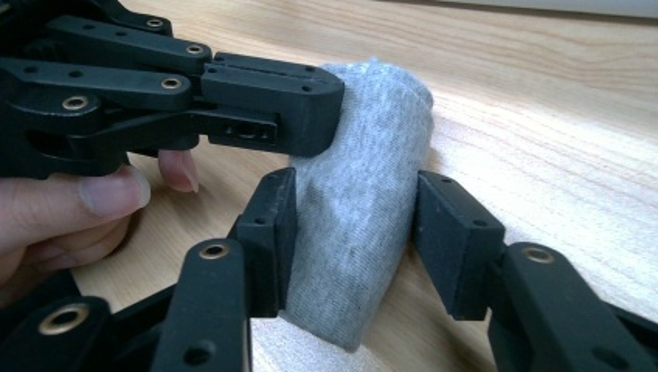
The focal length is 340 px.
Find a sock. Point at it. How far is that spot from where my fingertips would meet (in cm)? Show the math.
Where the fingertips would meet: at (355, 205), depth ≈ 11.2 cm
Sock: at (365, 179), depth ≈ 8.6 cm
Ahead = object depth − fingertip depth = 8.6 − 11.2 = -2.6 cm
Right of the fingertips ≈ 0.1 cm
Down from the fingertips ≈ -0.8 cm
Straight-line distance = √(ahead² + right² + down²) = √((-2.6)² + 0.1² + (-0.8)²) = 2.7 cm
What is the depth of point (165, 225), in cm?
15.9
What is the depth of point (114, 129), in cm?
8.5
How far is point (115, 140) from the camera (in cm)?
8.6
